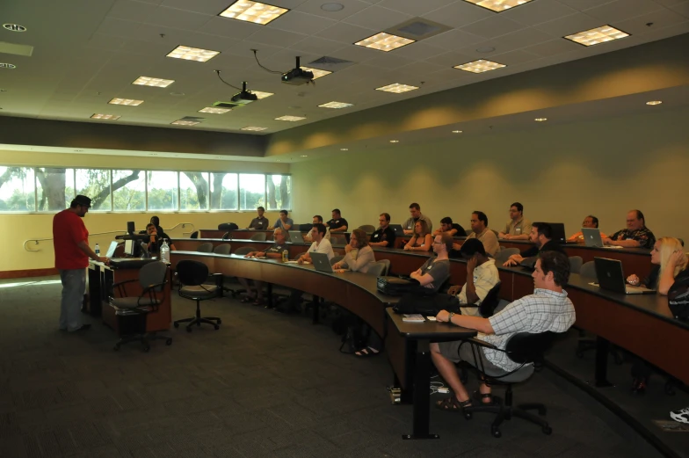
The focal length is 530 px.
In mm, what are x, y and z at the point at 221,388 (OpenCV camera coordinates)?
(-1064, 1379, 4586)

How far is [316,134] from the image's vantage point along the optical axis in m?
12.5

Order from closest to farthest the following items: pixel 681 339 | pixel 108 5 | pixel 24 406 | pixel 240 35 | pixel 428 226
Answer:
pixel 681 339 < pixel 24 406 < pixel 108 5 < pixel 240 35 < pixel 428 226

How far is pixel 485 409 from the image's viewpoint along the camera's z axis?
12.5ft

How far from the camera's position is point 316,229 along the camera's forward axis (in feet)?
24.3

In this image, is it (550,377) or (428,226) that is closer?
(550,377)

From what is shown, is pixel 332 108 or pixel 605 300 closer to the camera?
pixel 605 300

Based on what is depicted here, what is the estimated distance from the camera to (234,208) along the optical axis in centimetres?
1656

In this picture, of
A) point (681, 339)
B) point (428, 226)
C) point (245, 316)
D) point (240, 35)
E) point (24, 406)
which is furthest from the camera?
point (428, 226)

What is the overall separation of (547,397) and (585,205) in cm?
598

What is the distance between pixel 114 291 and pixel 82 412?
279 centimetres

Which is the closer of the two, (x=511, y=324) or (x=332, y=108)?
(x=511, y=324)

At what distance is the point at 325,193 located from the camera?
15.8 metres

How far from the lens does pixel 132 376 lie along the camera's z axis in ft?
16.1

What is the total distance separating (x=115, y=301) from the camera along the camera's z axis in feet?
19.8

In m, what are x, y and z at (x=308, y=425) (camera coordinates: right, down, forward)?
(-0.25, 1.40, 3.79)

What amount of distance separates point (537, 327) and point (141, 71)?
261 inches

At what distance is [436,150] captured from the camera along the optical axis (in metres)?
12.2

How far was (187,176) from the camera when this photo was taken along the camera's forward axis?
15672 mm

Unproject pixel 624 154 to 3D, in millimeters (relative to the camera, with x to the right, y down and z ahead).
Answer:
(4611, -1231, 8766)

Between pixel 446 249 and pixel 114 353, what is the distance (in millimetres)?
3680

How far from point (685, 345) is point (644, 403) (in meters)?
1.08

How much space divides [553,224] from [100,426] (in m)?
6.24
